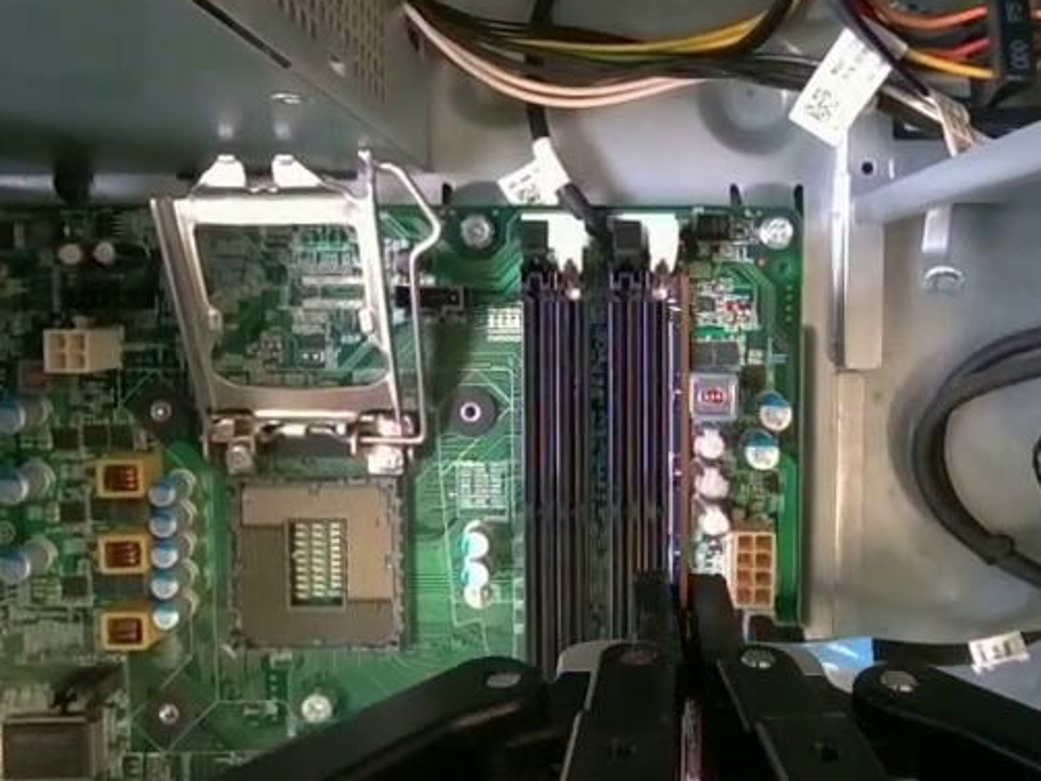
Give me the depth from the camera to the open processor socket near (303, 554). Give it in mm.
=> 197 mm
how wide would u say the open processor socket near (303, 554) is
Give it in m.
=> 0.038 m
